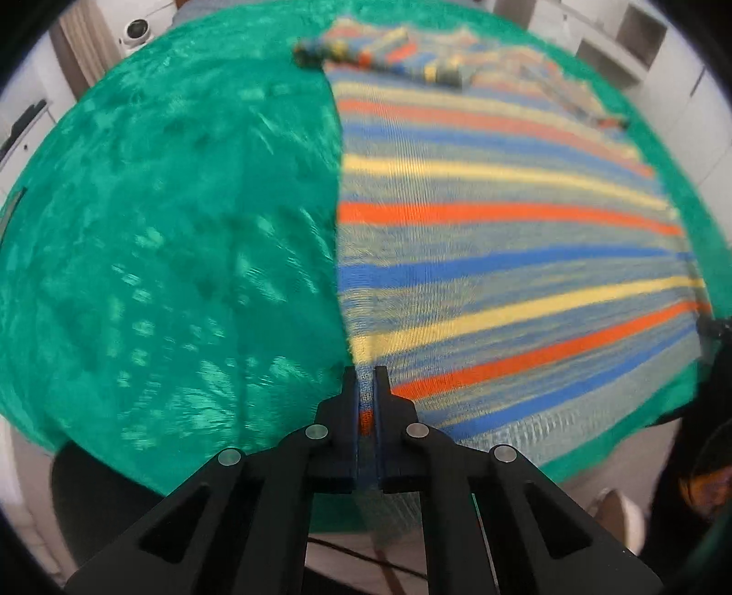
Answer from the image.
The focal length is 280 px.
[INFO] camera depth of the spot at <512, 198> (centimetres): 12.9
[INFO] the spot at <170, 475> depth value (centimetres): 8.2
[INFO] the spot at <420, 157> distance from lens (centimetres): 13.5
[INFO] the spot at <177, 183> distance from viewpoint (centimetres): 12.7
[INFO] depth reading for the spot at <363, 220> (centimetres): 12.0
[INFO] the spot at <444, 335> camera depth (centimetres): 10.8
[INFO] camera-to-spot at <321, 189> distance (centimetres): 12.6
